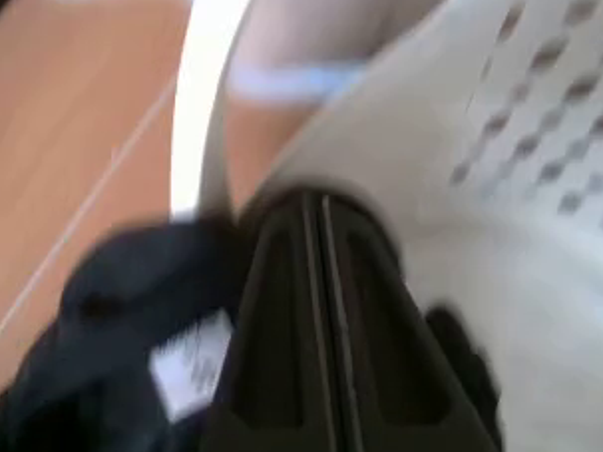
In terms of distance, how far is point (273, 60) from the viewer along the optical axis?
54.3 cm

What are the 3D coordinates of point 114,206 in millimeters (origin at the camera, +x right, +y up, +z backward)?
(-154, 16, -523)

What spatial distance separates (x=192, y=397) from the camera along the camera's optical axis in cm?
15.7

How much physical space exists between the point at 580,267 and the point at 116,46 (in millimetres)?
418

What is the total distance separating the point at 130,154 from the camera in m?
0.535

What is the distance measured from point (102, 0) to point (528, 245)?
415 mm

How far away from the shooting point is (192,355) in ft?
0.519

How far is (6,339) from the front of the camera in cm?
48.6

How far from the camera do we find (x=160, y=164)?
537 mm

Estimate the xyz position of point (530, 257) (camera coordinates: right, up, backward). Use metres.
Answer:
(0.168, -0.024, -0.484)

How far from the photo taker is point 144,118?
1.788ft

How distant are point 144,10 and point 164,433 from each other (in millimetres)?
493

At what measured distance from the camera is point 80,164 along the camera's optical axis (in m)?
0.528

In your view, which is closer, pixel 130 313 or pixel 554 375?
pixel 130 313

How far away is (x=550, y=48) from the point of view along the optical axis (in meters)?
0.310

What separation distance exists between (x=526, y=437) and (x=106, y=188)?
374 millimetres

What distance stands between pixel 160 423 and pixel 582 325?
0.402 meters

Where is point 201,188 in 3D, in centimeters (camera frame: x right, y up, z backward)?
(-2.4, 0.9, -15.7)

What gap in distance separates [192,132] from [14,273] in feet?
1.344
